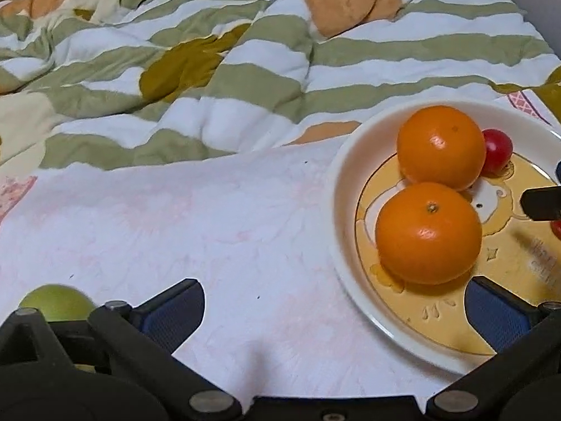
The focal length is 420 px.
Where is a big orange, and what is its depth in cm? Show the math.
Position in the image: (428, 231)
Endpoints: (375, 233), (481, 233)
Size in pixels = 481 - 375 = 106 px
Actual size: about 5.8 cm
Distance = focal length * actual size / size in pixels = 420 * 5.8 / 106 = 23.0 cm
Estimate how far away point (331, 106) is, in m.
0.615
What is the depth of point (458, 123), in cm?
25.2
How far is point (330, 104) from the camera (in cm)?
62.2
